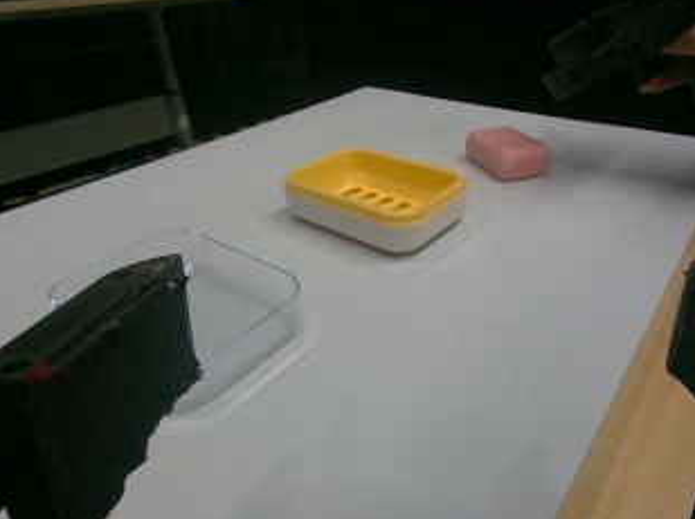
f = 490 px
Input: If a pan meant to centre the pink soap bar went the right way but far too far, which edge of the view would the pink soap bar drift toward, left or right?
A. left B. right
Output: A.
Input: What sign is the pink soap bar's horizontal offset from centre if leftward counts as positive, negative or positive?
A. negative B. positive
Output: A.
